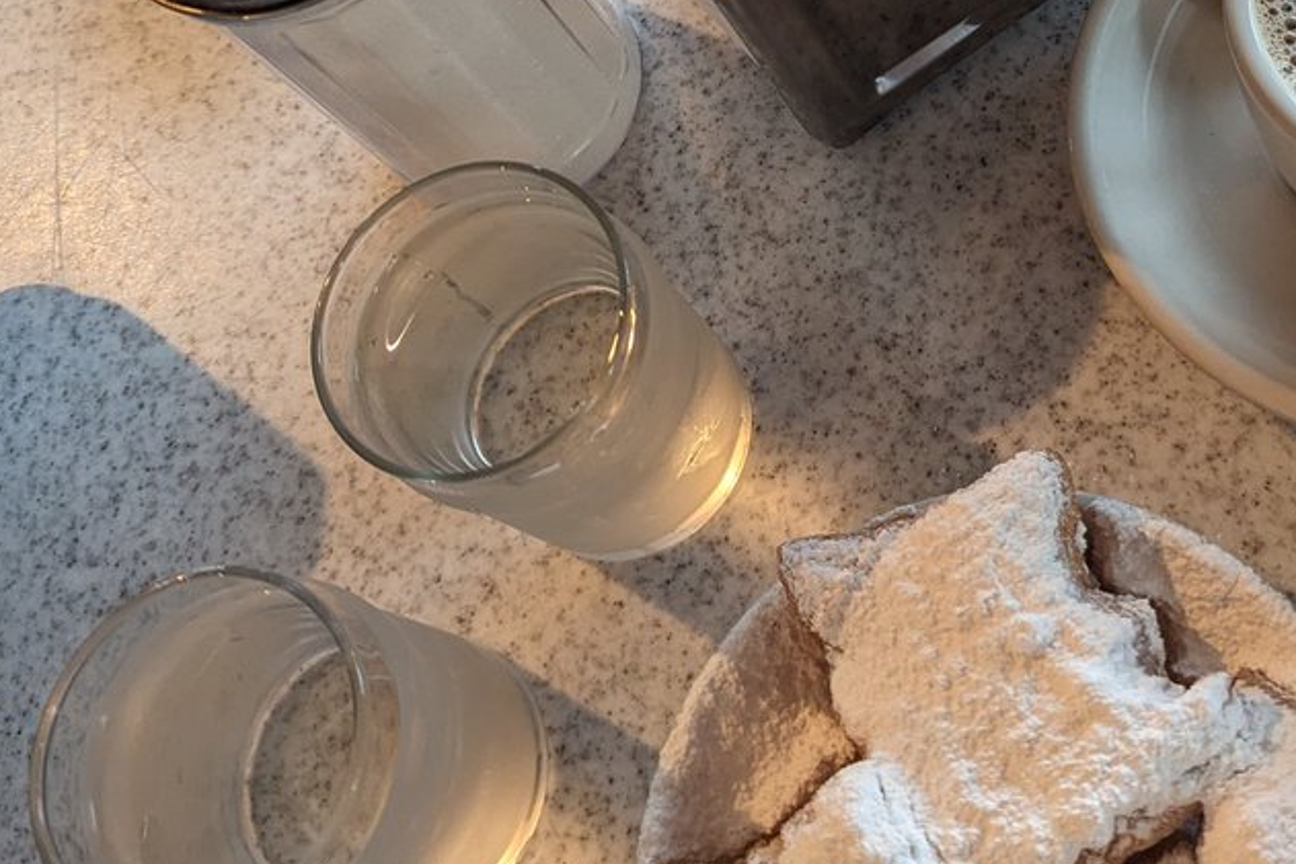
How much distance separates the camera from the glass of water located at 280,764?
54.2 centimeters
